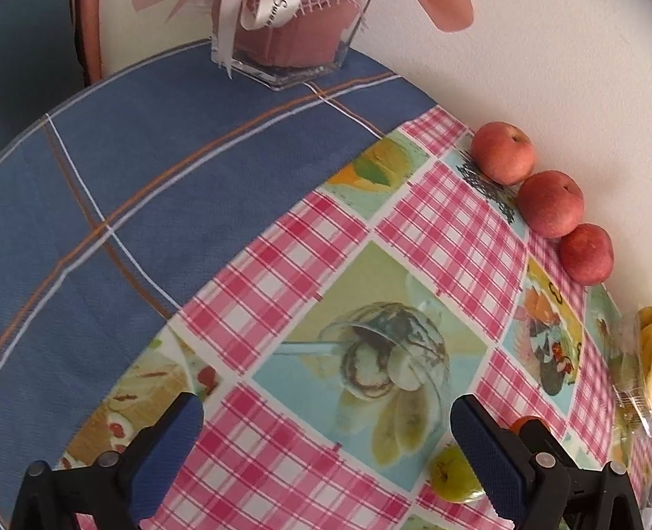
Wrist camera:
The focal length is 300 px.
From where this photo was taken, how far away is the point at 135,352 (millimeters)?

127 millimetres

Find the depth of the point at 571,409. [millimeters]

182 millimetres

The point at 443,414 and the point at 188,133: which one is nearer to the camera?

the point at 443,414

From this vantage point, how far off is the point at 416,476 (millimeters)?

134 millimetres

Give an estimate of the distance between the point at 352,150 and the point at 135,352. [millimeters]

211 millimetres

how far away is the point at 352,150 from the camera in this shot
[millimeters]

234 millimetres

